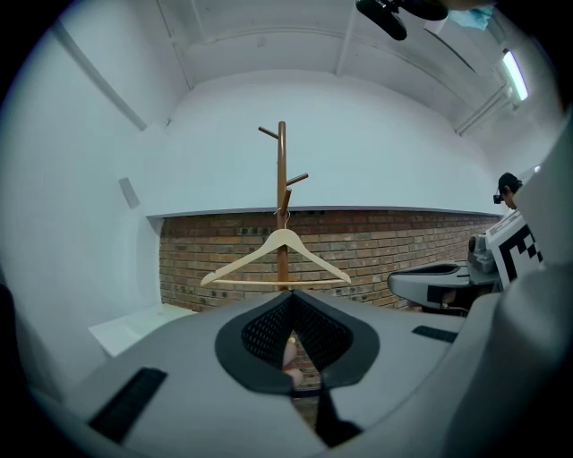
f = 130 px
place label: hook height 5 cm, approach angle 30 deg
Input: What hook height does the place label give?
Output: The hook height is 5 cm.
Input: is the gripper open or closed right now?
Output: Partly open
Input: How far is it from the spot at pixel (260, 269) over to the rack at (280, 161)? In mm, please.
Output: I get 624 millimeters.
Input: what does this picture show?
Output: A wrist or gripper camera view of a wooden clothes hanger on a brown stand with pegs, with a brick and white wall behind it.
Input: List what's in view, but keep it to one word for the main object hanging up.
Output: Hanger
